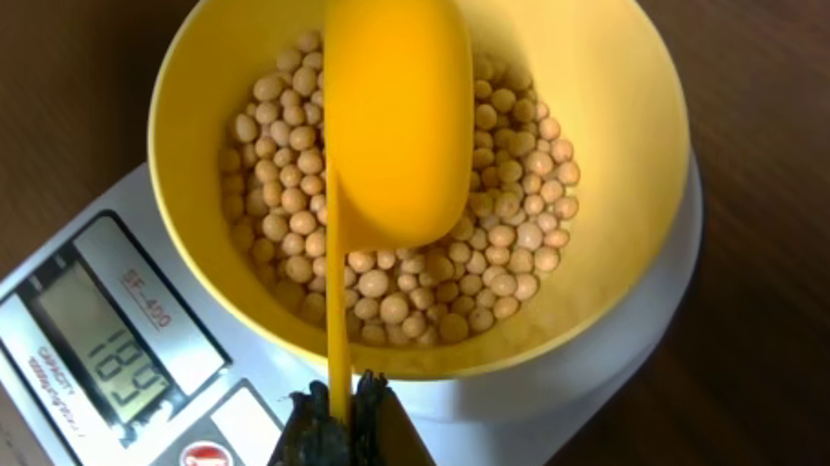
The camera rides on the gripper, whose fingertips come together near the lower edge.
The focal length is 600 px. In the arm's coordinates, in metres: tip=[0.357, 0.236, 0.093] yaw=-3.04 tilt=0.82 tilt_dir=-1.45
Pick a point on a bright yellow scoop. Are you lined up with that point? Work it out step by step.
Bright yellow scoop: at (398, 87)
Going straight down, the gripper lands at: (335, 460)
Error right in the picture ~ 0.014 m
Error up in the picture ~ 0.068 m
Picture right, in the arm's axes = (cos(yaw), sin(yaw)) = (cos(-3.04), sin(-3.04)) = (-0.995, -0.101)
Picture up, in the arm's axes = (-sin(yaw), cos(yaw)) = (0.101, -0.995)
Move = error right * picture right + error up * picture up = 0.014 * (-0.995, -0.101) + 0.068 * (0.101, -0.995) = (-0.007, -0.069) m
Goal = tip + move = (0.357, 0.236) + (-0.007, -0.069) = (0.350, 0.167) m
Length of the move = sqrt((-0.007)**2 + (-0.069)**2) = 0.069 m
Lined up (within 0.02 m)? 0.069 >= 0.02, so no
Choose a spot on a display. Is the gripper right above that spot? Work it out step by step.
Display: at (129, 380)
Going straight down, the gripper lands at: (335, 460)
Error right in the picture ~ -0.062 m
Error up in the picture ~ 0.021 m
Picture right, in the arm's axes = (cos(yaw), sin(yaw)) = (cos(-3.04), sin(-3.04)) = (-0.995, -0.101)
Picture up, in the arm's axes = (-sin(yaw), cos(yaw)) = (0.101, -0.995)
Move = error right * picture right + error up * picture up = -0.062 * (-0.995, -0.101) + 0.021 * (0.101, -0.995) = (0.064, -0.015) m
Goal = tip + move = (0.357, 0.236) + (0.064, -0.015) = (0.421, 0.221) m
Length of the move = sqrt(0.064**2 + (-0.015)**2) = 0.066 m
Lined up (within 0.02 m)? 0.066 >= 0.02, so no
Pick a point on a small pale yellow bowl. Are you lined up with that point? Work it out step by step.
Small pale yellow bowl: at (557, 19)
Going straight down, the gripper lands at: (335, 460)
Error right in the picture ~ 0.059 m
Error up in the picture ~ 0.105 m
Picture right, in the arm's axes = (cos(yaw), sin(yaw)) = (cos(-3.04), sin(-3.04)) = (-0.995, -0.101)
Picture up, in the arm's axes = (-sin(yaw), cos(yaw)) = (0.101, -0.995)
Move = error right * picture right + error up * picture up = 0.059 * (-0.995, -0.101) + 0.105 * (0.101, -0.995) = (-0.048, -0.110) m
Goal = tip + move = (0.357, 0.236) + (-0.048, -0.110) = (0.309, 0.126) m
Length of the move = sqrt((-0.048)**2 + (-0.110)**2) = 0.120 m
Lined up (within 0.02 m)? 0.120 >= 0.02, so no
